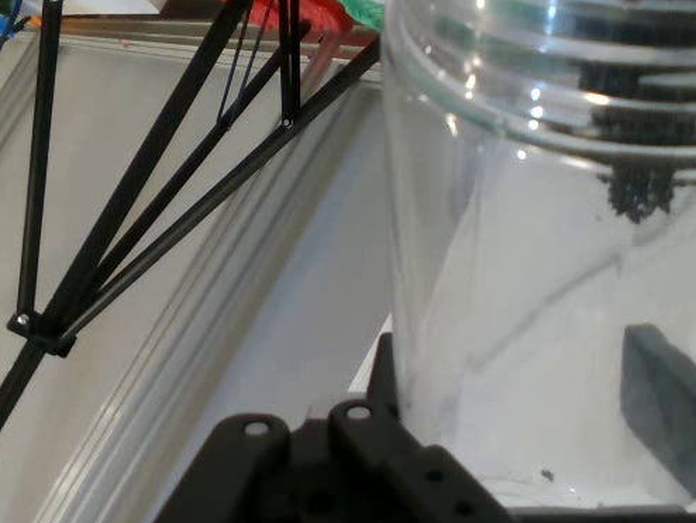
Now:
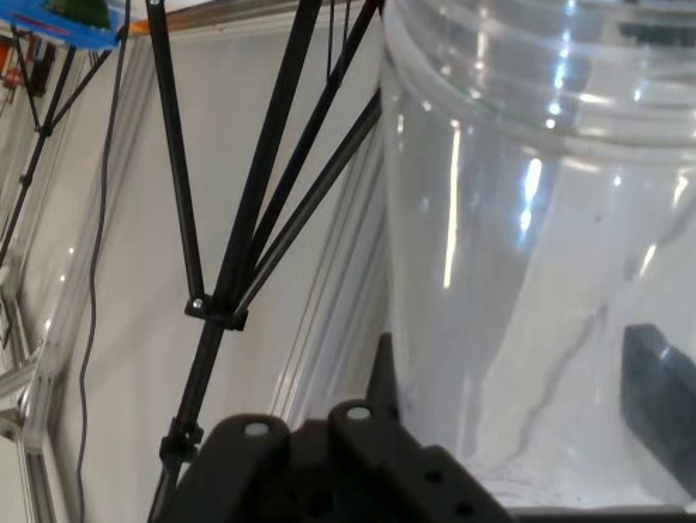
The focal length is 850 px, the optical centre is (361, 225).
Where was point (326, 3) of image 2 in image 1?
[231, 46]
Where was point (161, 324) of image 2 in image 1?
out of view
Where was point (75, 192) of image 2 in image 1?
out of view
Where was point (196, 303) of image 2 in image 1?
[21, 319]
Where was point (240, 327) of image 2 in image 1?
[63, 354]
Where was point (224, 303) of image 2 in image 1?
[53, 325]
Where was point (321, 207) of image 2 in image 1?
[184, 246]
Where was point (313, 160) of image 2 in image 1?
[188, 196]
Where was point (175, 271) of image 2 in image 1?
[17, 279]
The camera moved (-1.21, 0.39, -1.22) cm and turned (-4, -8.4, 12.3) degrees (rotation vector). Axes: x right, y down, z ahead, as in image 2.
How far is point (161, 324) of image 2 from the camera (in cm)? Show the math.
In image 1: out of view, so can't triangulate
Depth by eye: about 215.6 cm
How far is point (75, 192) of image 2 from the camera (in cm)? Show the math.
In image 1: out of view, so can't triangulate
Depth by eye: about 348.0 cm
